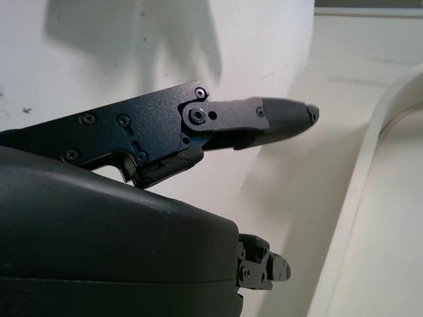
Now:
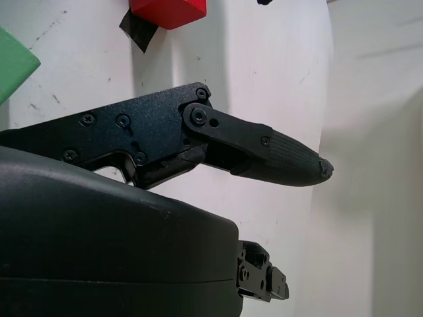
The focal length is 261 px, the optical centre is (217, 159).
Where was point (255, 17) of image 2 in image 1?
out of view
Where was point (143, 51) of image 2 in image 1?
out of view
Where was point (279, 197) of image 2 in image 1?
[199, 180]
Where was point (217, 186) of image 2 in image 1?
hidden
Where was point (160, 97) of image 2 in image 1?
on the gripper
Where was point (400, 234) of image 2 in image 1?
[299, 248]
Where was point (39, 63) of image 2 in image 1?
out of view
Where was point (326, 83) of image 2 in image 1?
[291, 93]
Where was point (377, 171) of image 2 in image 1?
[303, 188]
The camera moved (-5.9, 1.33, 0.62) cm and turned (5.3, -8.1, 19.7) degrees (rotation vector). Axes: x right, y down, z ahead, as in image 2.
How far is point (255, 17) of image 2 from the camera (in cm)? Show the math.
In image 1: out of view, so can't triangulate
Depth ≈ 39.8 cm
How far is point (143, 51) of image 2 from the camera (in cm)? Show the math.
In image 1: out of view, so can't triangulate
Depth ≈ 23.4 cm
